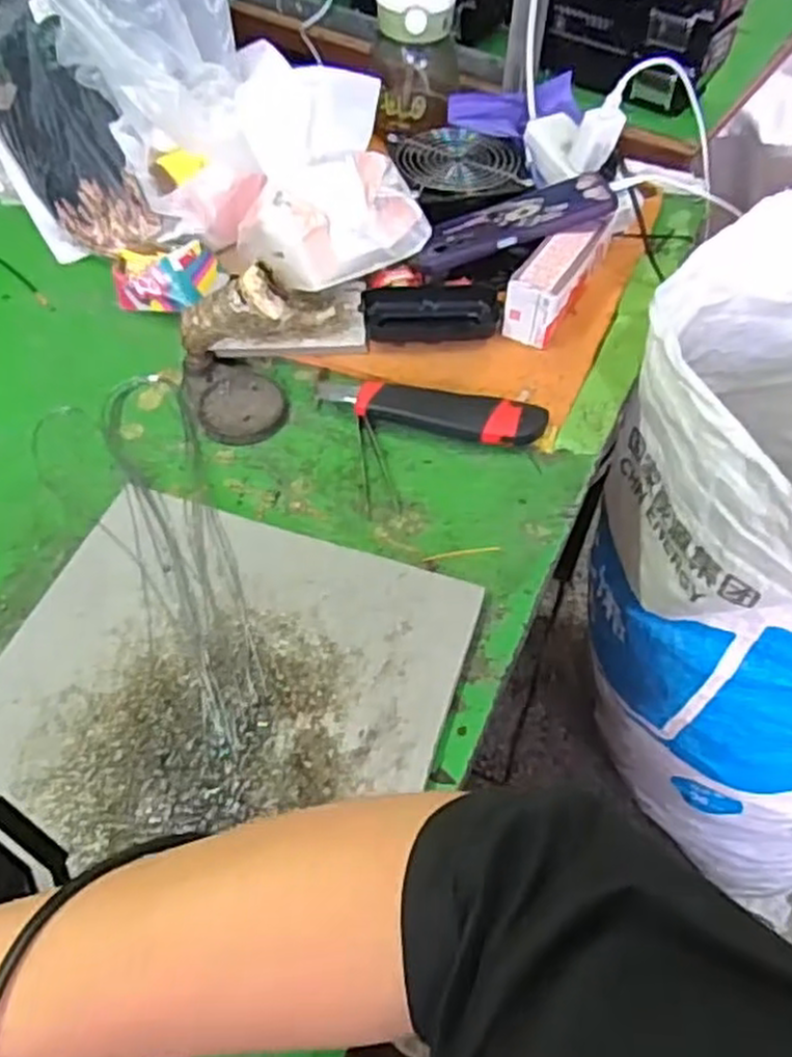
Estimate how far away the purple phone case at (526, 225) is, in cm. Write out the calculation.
Opposite edges: (410, 263), (615, 191)
Actual span parallel to the image plane ≈ 18.5 cm
Apparent span = √((615 - 410)² + (263 - 191)²) = 217 px
Focal length ≈ 780 px
Depth = focal length × actual span / apparent span = 780 × 18.5 / 217 = 66.5 cm
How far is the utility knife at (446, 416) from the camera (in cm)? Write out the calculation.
Opposite edges: (316, 396), (545, 429)
Actual span parallel to the image plane ≈ 17.2 cm
Apparent span = √((545 - 316)² + (429 - 396)²) = 231 px
Depth = focal length × actual span / apparent span = 780 × 17.2 / 231 = 58.1 cm
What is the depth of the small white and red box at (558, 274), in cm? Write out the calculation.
Opposite edges: (608, 216), (528, 347)
Actual span parallel to the image plane ≈ 12.6 cm
Apparent span = √((608 - 528)² + (347 - 216)²) = 153 px
Depth = focal length × actual span / apparent span = 780 × 12.6 / 153 = 64.2 cm
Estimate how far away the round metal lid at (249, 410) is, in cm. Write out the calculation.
Opposite edges: (197, 406), (289, 406)
Actual span parallel to the image plane ≈ 7.0 cm
Apparent span = 289 - 197 = 92 px
Depth = focal length × actual span / apparent span = 780 × 7.0 / 92 = 59.3 cm
